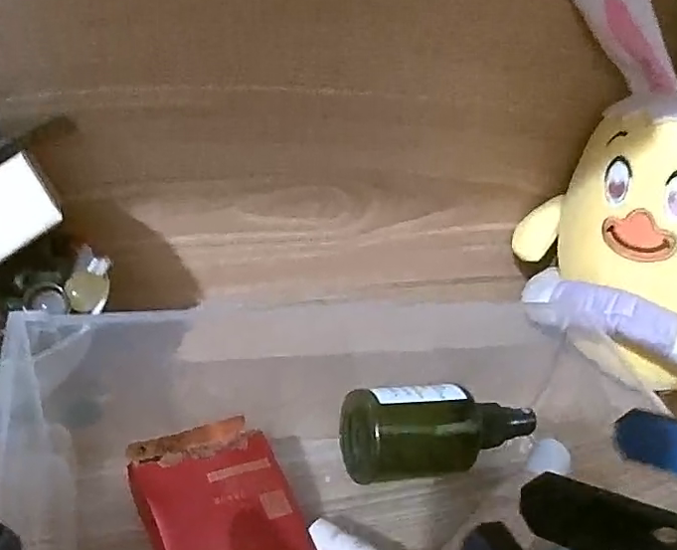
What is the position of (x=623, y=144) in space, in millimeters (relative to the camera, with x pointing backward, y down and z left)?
(-335, -82, -173)

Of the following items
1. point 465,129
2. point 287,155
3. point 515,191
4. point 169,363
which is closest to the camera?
point 169,363

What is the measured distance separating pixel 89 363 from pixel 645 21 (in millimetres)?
365

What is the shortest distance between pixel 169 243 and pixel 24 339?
14.5 centimetres

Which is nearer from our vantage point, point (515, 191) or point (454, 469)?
point (454, 469)

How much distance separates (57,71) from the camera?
0.859ft

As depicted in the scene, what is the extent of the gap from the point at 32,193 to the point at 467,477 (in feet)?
0.755

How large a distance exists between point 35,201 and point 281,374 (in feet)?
0.408

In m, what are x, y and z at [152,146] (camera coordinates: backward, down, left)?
(-0.302, -0.068, 0.094)

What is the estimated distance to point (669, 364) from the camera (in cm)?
30.4

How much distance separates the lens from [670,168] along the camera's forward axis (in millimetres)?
307

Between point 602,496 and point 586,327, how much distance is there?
0.151 metres

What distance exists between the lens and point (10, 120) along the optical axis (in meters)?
0.264

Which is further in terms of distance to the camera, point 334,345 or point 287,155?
point 287,155

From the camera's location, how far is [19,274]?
0.247m

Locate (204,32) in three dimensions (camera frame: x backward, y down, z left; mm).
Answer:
(-283, -122, 62)

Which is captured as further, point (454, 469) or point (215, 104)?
point (215, 104)

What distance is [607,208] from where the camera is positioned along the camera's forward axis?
0.340m

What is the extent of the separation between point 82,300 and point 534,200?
1.020ft

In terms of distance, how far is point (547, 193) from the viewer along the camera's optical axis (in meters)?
0.422

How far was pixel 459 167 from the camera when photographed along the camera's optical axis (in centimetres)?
38.3

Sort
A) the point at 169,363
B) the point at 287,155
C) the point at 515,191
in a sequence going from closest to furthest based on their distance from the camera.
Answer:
the point at 169,363, the point at 287,155, the point at 515,191

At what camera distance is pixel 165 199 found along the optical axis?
0.320 m
